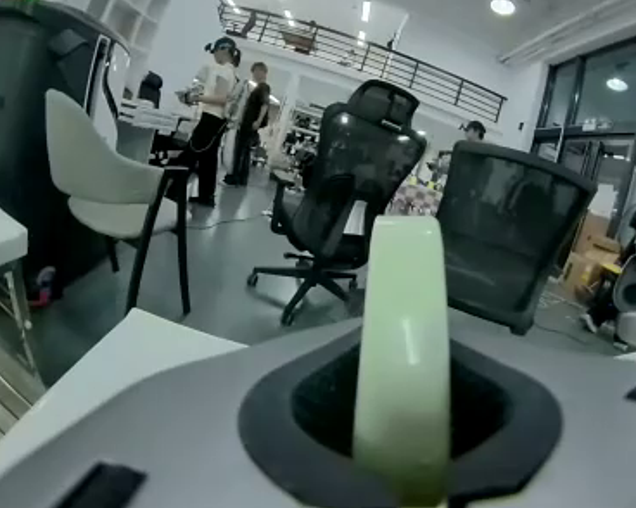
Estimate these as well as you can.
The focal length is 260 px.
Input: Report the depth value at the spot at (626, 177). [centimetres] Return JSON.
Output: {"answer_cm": 207.1}
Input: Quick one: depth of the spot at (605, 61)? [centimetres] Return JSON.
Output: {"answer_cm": 203.8}
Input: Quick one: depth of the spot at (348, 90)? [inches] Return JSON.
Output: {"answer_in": 205.8}
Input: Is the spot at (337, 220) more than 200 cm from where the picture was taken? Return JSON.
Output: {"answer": false}
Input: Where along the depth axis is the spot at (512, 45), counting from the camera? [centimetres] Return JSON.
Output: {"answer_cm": 394.0}
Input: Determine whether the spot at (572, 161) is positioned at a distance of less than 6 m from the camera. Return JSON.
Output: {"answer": true}
